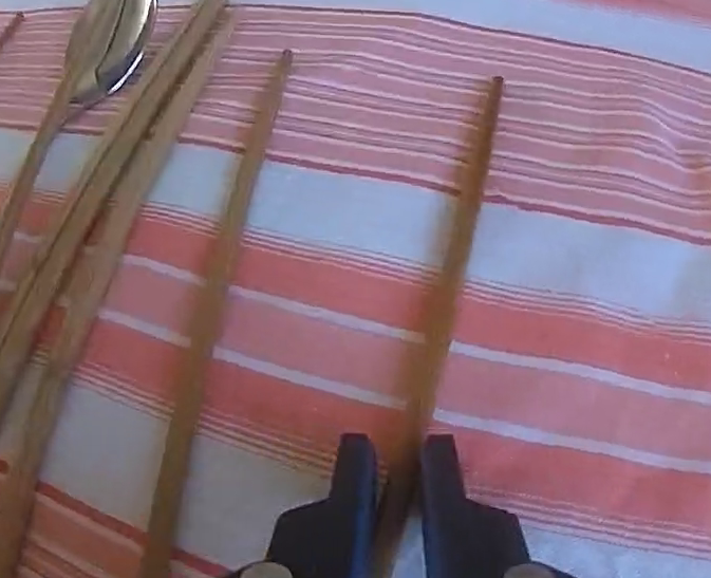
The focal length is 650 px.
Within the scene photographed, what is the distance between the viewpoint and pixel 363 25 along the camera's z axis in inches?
8.62

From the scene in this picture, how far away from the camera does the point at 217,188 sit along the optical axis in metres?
0.178

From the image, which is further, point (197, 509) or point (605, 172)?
point (605, 172)

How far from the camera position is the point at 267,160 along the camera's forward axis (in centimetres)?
18.3

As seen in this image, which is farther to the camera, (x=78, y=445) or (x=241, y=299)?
(x=241, y=299)

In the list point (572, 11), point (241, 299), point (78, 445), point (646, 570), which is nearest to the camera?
point (646, 570)

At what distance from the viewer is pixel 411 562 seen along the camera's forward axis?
115 mm

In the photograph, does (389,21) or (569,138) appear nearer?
(569,138)

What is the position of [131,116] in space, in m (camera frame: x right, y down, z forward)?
(-0.074, -0.056, 0.199)

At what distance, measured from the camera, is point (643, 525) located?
0.370 feet

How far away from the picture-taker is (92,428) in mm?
137

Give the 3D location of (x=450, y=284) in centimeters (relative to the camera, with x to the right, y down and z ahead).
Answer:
(2.2, -0.1, 15.1)

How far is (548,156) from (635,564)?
0.111 meters

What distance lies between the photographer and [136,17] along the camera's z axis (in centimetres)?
21.9

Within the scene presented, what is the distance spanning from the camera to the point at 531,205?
16.3 centimetres

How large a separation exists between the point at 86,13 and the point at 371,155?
0.147 meters

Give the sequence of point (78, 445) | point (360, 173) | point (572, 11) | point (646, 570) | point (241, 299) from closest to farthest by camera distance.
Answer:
point (646, 570) < point (78, 445) < point (241, 299) < point (360, 173) < point (572, 11)

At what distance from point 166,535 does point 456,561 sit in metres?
0.064

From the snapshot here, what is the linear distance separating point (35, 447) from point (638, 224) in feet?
0.518

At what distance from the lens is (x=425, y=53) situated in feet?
0.676

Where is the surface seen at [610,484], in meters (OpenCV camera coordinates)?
(0.050, 0.039, 0.119)

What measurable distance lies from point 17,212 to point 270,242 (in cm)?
8.8

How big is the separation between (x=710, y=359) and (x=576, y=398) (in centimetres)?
3.4
